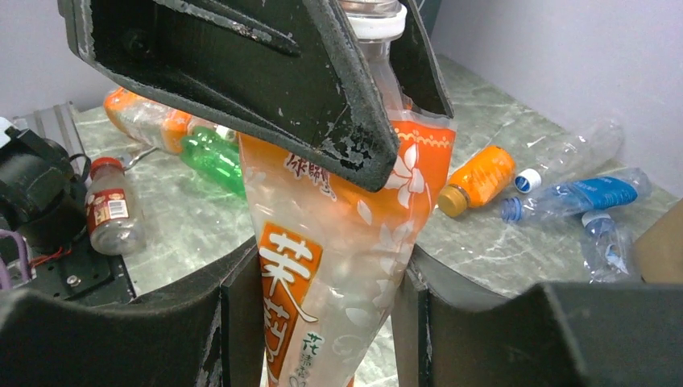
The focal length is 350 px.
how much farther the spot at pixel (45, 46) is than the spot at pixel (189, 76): 443 mm
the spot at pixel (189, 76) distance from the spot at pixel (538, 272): 464 mm
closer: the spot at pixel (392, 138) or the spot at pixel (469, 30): the spot at pixel (392, 138)
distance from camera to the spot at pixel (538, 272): 437 mm
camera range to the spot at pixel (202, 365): 66 mm
